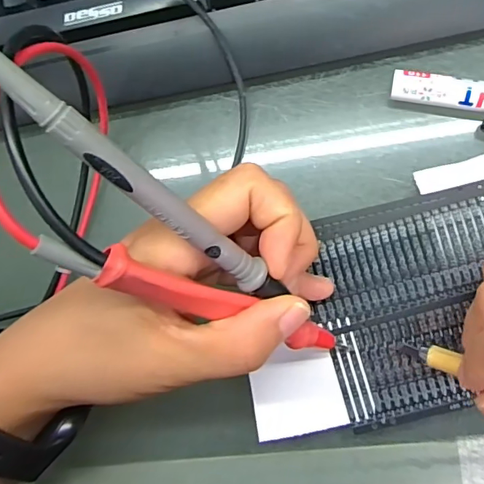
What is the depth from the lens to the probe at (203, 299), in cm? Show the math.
Opposite edges: (38, 241), (335, 343)
Actual size across the line of sight ≈ 12.0 cm
Apparent size = sqrt((335 - 38)^2 + (343 - 241)^2) = 314 px
Focal length ≈ 470 px
Depth = focal length * actual size / apparent size = 470 * 12.0 / 314 = 18.0 cm
